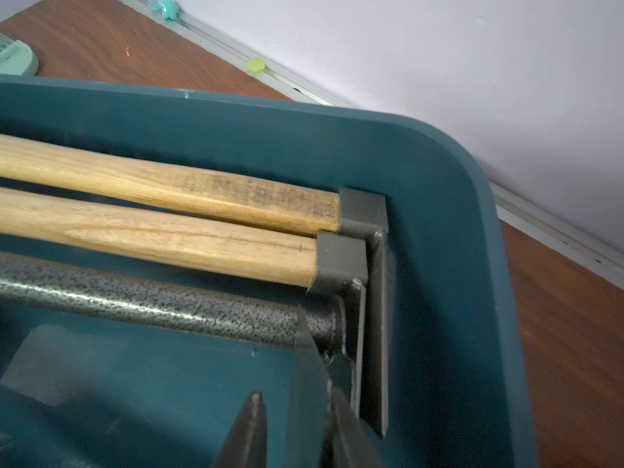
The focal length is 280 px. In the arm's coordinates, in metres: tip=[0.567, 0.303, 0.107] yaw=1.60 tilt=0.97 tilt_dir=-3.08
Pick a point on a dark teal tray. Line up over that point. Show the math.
Dark teal tray: pixel (458, 447)
Going straight down, the gripper lands at: (298, 413)
Offset right in the image ≈ 0.067 m
Offset up in the image ≈ -0.011 m
Image right, in the arm's axes = (cos(yaw), sin(yaw)) = (cos(1.60), sin(1.60)) = (-0.029, 1.000)
Image up, in the arm's axes = (-sin(yaw), cos(yaw)) = (-1.000, -0.029)
Move = offset right * image right + offset up * image up = 0.067 * (-0.029, 1.000) + (-0.011) * (-1.000, -0.029) = (0.009, 0.067) m
New position = tip + move = (0.567, 0.303) + (0.009, 0.067) = (0.576, 0.370) m
Length of the move = sqrt(0.009^2 + 0.067^2) = 0.068 m
Lined up to begin with (within 0.02 m)? 0.068 >= 0.02, so no
